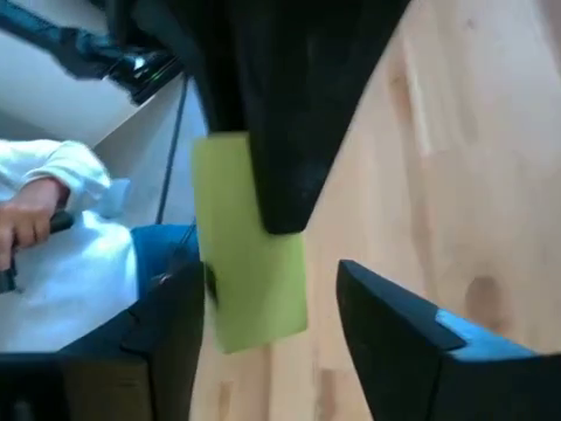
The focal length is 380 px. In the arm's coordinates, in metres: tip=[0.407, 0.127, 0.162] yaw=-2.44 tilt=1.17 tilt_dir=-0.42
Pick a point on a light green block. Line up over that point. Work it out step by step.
Light green block: at (253, 259)
Going straight down, the gripper lands at: (275, 275)
Offset right in the image ≈ 0.002 m
Offset up in the image ≈ -0.001 m
Image right, in the arm's axes = (cos(yaw), sin(yaw)) = (cos(-2.44), sin(-2.44)) = (-0.764, -0.645)
Image up, in the arm's axes = (-sin(yaw), cos(yaw)) = (0.645, -0.764)
Move = offset right × image right + offset up × image up = 0.002 × (-0.764, -0.645) + (-0.001) × (0.645, -0.764) = (-0.002, -0.001) m
Target = tip + move = (0.407, 0.127) + (-0.002, -0.001) = (0.405, 0.126) m
Length of the move = √((-0.002)² + (-0.001)²) = 0.002 m
Already lined up (within 0.02 m)? 0.002 < 0.02, so yes
